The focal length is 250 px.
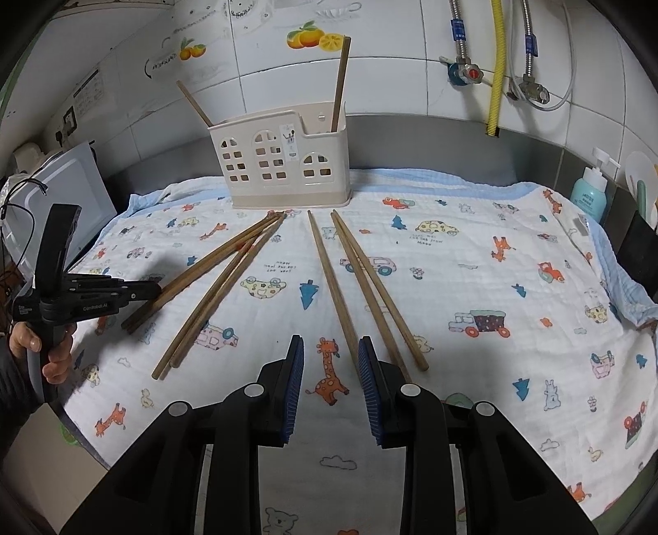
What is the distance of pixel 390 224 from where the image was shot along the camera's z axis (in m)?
0.300

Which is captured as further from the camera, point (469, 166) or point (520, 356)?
point (469, 166)

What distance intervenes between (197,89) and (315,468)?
0.602 m

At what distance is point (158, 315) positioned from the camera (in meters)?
0.232

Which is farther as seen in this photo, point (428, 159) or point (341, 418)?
point (428, 159)

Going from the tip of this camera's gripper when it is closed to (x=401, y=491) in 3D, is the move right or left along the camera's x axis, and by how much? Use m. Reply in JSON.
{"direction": "right", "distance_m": 0.043}

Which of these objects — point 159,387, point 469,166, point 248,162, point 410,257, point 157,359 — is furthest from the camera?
point 469,166

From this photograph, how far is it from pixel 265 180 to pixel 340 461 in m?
0.341

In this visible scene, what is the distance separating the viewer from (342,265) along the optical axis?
0.837 ft

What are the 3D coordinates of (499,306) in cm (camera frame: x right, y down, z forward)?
(15.7, 2.4, 19.3)

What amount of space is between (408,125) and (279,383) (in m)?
0.428

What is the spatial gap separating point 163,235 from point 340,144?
31.9 cm

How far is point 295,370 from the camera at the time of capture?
0.096 meters

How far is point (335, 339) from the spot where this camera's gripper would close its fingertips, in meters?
0.066

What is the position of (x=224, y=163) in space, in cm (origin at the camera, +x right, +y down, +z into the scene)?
(-15.6, -17.6, 32.9)

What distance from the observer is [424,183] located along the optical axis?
38.7 cm

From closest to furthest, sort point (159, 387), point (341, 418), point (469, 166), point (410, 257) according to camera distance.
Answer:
point (341, 418) < point (159, 387) < point (410, 257) < point (469, 166)

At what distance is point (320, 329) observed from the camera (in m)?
0.202

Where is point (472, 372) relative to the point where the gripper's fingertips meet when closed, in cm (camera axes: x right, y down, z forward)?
(10.5, 3.1, 2.7)

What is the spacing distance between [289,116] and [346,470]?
34.7 cm

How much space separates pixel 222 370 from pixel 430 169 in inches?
17.28

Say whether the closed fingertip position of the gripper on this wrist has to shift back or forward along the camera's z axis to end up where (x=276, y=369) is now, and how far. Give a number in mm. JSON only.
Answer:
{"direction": "back", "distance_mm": 37}

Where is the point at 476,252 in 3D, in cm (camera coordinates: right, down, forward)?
(16.6, -3.0, 24.7)

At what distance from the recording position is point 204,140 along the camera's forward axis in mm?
405

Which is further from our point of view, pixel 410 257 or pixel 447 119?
pixel 447 119

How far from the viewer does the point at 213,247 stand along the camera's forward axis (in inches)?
12.16

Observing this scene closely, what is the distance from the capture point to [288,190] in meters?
0.339
